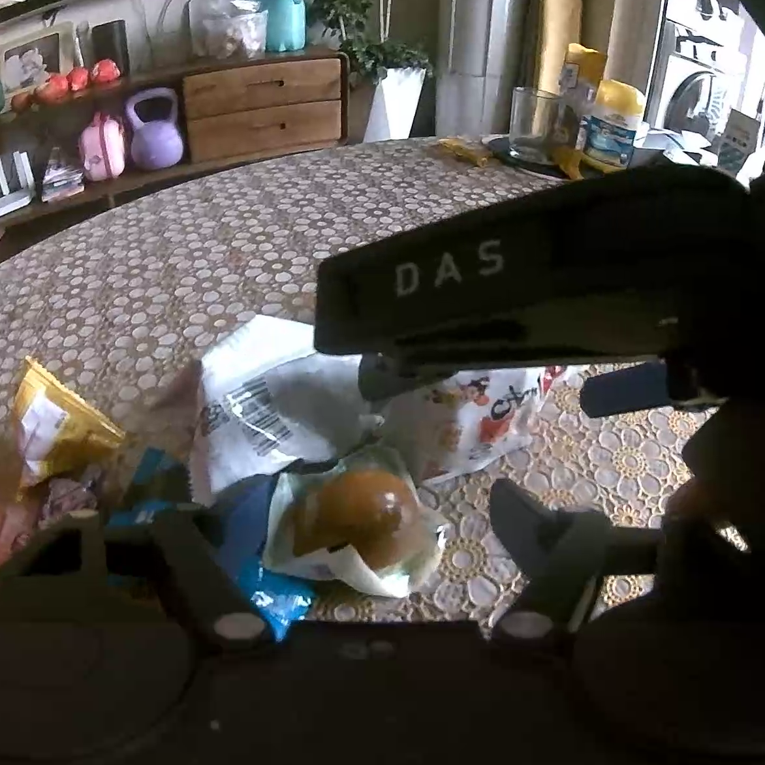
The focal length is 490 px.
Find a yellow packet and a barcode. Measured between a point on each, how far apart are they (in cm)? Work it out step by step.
Yellow packet: at (64, 433), depth ≈ 17.5 cm
Barcode: at (252, 401), depth ≈ 16.5 cm
Gap across the image ≈ 9.3 cm
Depth gap = 17.5 − 16.5 = 1.0 cm
Total distance = √(gap across the image² + depth gap²) = √(9.3² + 1.0²) = 9.4 cm
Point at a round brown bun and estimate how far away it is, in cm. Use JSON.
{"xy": [369, 510], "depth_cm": 15.3}
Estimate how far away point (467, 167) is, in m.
0.472
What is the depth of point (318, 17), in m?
1.301
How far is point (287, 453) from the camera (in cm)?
16.8
